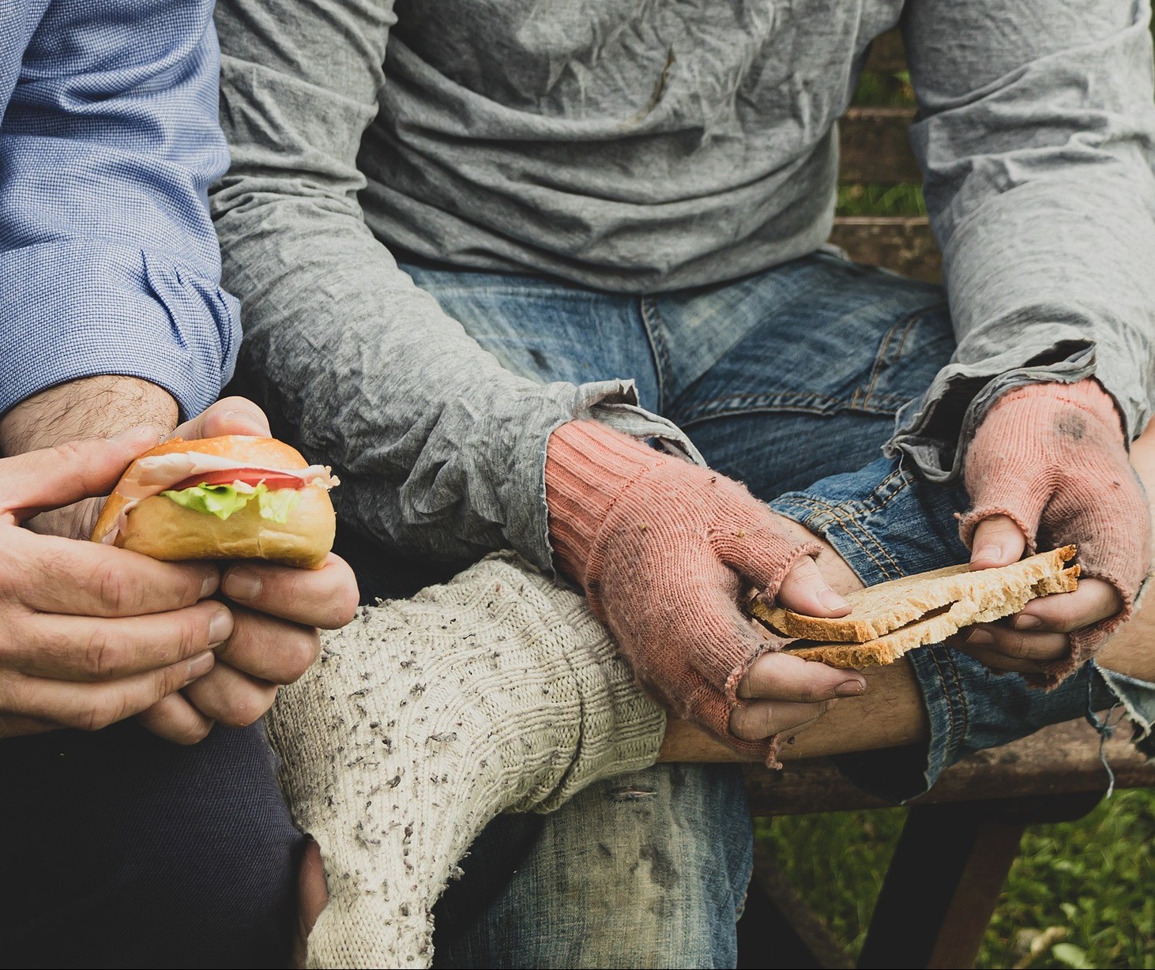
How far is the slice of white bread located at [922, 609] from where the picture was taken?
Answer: 76.5 cm.
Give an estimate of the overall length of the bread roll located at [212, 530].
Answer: 9.3 cm.
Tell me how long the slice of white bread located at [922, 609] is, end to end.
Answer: 13.2 cm.
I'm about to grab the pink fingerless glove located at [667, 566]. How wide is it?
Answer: 9.1 cm.
